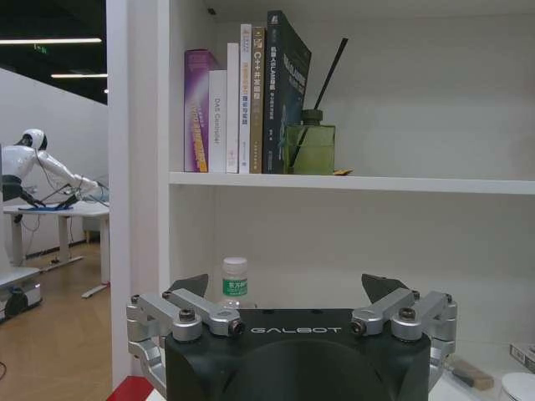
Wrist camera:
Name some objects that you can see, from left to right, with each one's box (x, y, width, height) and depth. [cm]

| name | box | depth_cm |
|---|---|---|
| white desk | [3, 201, 107, 97] | 304.4 |
| purple box | [184, 49, 33, 123] | 54.1 |
| white book | [208, 70, 19, 103] | 53.9 |
| white bottle green label | [222, 279, 25, 18] | 53.2 |
| white book | [226, 43, 14, 130] | 52.7 |
| white book | [239, 24, 13, 150] | 51.9 |
| brown book | [250, 27, 15, 147] | 52.4 |
| dark hardcover book | [262, 11, 49, 163] | 56.0 |
| green glass diffuser bottle | [283, 109, 52, 66] | 58.4 |

